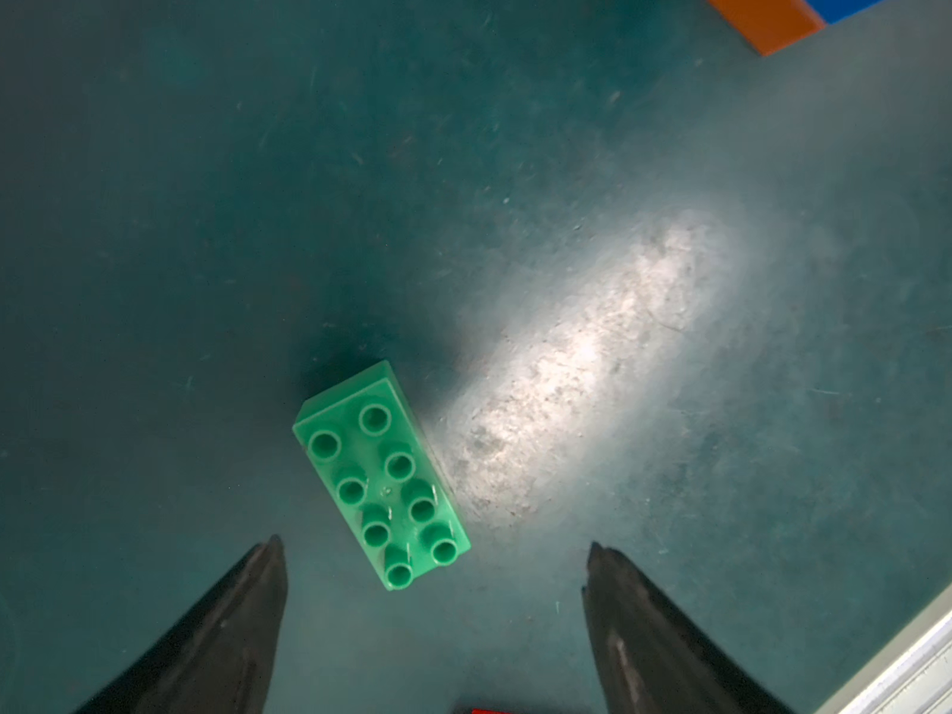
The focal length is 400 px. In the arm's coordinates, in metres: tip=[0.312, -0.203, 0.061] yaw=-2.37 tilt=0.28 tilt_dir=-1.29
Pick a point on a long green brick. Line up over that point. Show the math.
Long green brick: at (382, 476)
Spot straight below the gripper: (426, 505)
Gap right in the picture ≈ -0.013 m
Gap up in the picture ≈ 0.008 m
Picture right, in the arm's axes = (cos(yaw), sin(yaw)) = (cos(-2.37), sin(-2.37)) = (-0.717, -0.697)
Picture up, in the arm's axes = (-sin(yaw), cos(yaw)) = (0.697, -0.717)
Move = gap right × picture right + gap up × picture up = -0.013 × (-0.717, -0.697) + 0.008 × (0.697, -0.717) = (0.015, 0.003) m
New position = tip + move = (0.312, -0.203) + (0.015, 0.003) = (0.327, -0.200) m
Distance to move = √(0.015² + 0.003²) = 0.015 m
Already lined up (within 0.02 m)? 0.015 < 0.02, so yes
